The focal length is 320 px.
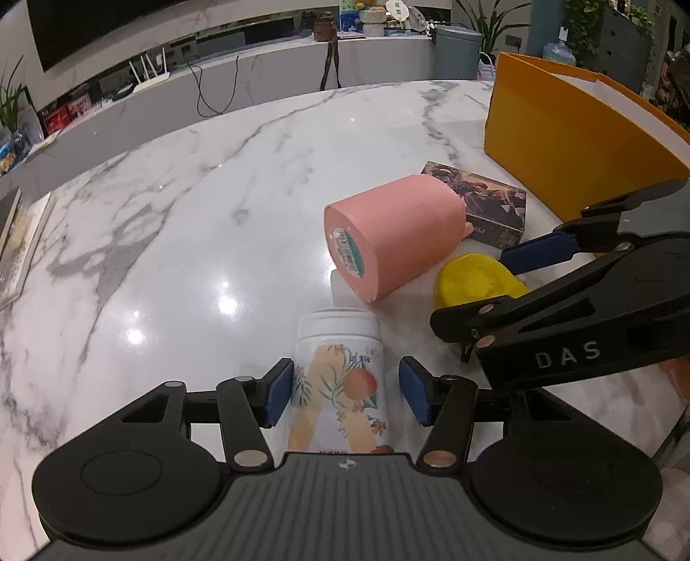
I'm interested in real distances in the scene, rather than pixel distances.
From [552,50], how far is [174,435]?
9.191ft

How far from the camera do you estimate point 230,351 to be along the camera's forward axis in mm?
177

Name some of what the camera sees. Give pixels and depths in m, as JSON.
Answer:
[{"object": "lotion bottle", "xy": [337, 380], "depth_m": 0.133}, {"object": "glossy marble table", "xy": [181, 225], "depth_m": 0.251}]

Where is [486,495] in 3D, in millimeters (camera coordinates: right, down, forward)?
(26, 38, 46)

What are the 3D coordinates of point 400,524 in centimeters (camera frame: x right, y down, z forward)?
(0.9, 4.0, 4.3)

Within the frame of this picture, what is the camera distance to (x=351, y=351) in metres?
0.14

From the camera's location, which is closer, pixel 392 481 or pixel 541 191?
pixel 392 481

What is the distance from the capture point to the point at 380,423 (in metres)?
0.13

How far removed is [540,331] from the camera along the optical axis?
0.08 meters

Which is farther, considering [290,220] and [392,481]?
[290,220]

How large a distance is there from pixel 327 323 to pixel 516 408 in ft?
0.30

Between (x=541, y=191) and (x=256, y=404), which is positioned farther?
(x=541, y=191)

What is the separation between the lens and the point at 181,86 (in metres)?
1.13

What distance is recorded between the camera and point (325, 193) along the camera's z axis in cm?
26.2

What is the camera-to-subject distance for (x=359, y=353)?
0.14 m

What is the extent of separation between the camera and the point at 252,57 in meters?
1.16

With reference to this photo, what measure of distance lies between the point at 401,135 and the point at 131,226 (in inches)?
11.71

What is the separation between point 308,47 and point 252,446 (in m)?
1.65
